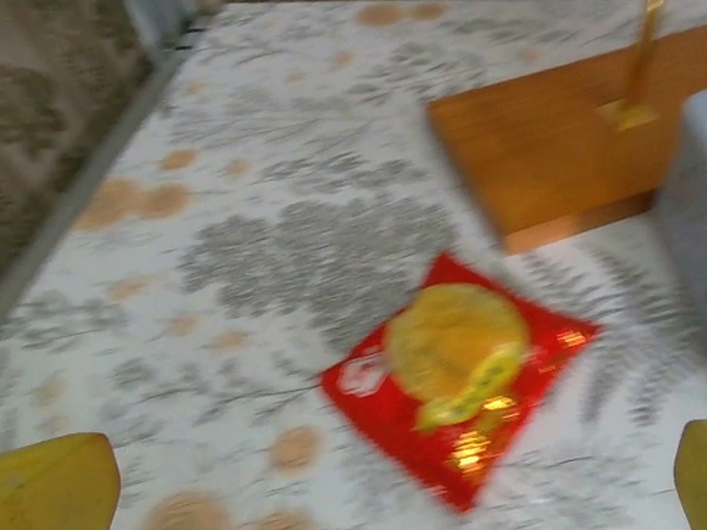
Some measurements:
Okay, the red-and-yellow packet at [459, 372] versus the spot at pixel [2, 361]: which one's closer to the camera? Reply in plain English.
The red-and-yellow packet at [459, 372] is closer to the camera.

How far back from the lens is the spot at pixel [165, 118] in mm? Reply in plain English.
The depth is 414 millimeters.

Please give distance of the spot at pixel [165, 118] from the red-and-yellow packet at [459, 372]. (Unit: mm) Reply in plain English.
Best guess: 298 millimeters.

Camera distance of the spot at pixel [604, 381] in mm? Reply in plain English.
Approximately 240 millimeters.

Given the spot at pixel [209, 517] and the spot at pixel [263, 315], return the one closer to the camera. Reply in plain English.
The spot at pixel [209, 517] is closer to the camera.

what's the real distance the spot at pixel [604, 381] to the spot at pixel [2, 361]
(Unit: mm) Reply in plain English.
About 297 millimeters.

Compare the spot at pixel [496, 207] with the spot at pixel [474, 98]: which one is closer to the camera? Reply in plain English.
That's the spot at pixel [496, 207].

